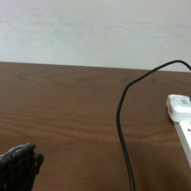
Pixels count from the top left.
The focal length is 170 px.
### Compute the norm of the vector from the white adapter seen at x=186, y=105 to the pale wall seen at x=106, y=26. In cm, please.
My estimate is 34.9 cm.

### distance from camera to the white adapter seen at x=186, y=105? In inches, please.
Depth: 13.4 in.

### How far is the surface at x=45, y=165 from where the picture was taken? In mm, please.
I'd estimate 283 mm.

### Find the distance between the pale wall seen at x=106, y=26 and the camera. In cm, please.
I'd say 54.4 cm.

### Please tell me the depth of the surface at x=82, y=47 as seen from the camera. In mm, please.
It's roughly 590 mm from the lens.

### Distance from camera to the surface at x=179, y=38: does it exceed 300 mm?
Yes.

